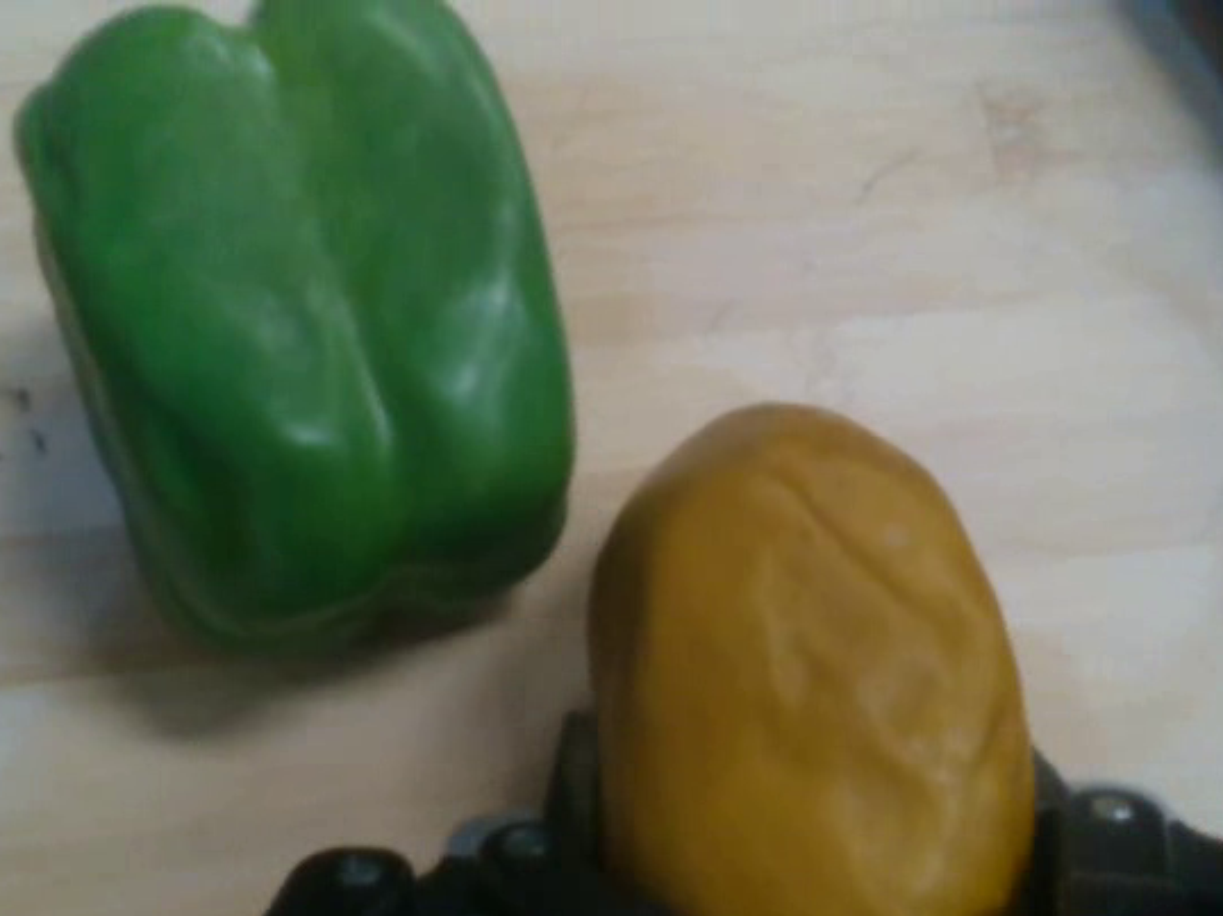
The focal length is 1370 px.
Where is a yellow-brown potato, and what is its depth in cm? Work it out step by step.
Position in the image: (821, 762)
Endpoints: (598, 711), (1018, 683)
Apparent size = √((1018 - 598)² + (711 - 683)²) = 421 px
Physical size ≈ 4.5 cm
Distance from the camera = focal length × physical size / apparent size = 1370 × 4.5 / 421 = 14.6 cm
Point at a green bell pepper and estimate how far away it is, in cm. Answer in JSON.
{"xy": [289, 237], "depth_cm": 16.7}
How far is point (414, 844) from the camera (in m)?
0.198
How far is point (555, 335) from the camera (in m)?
0.178
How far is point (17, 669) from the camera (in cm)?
20.3
